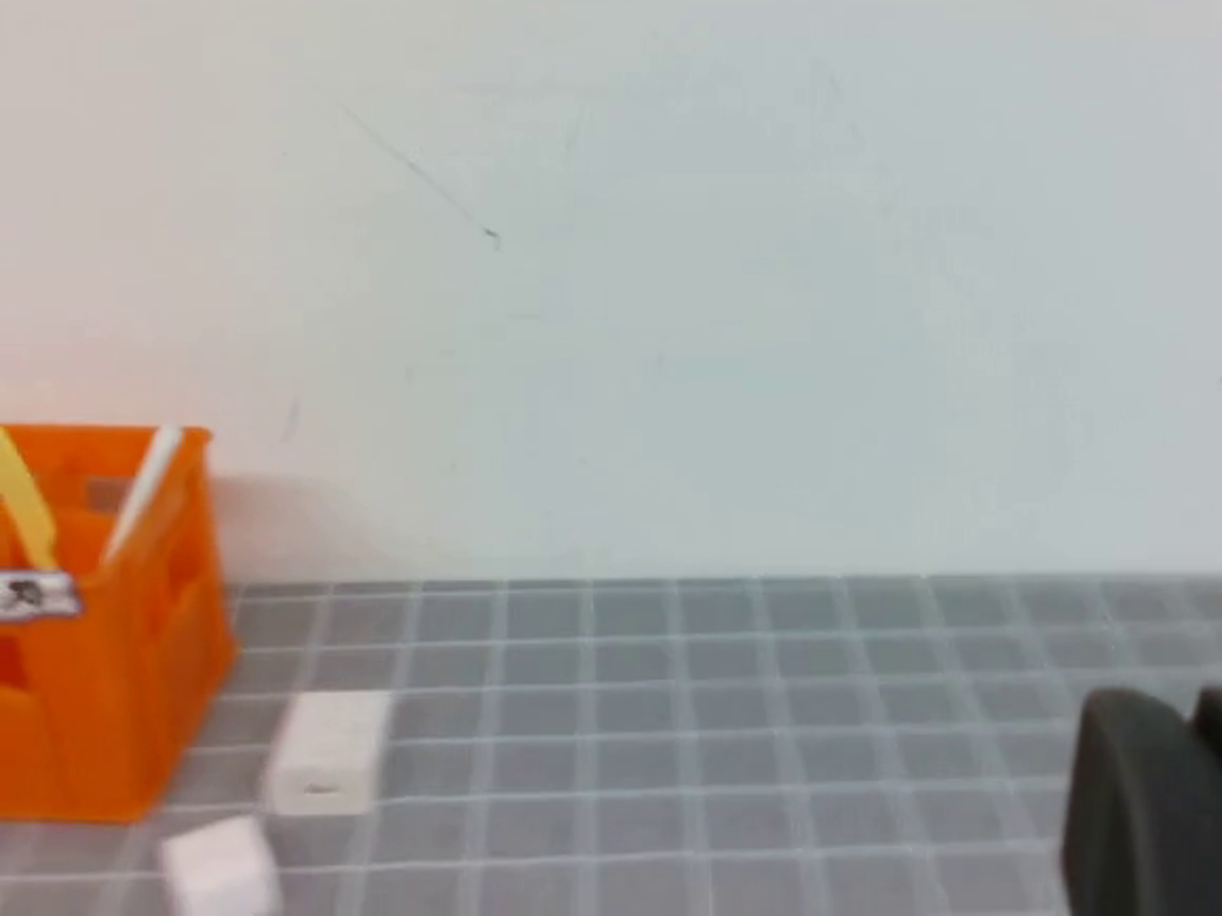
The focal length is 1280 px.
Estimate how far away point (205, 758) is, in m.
0.580
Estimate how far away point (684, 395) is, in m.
0.673
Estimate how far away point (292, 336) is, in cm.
65.0
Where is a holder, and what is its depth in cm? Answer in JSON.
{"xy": [106, 623], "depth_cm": 49.7}
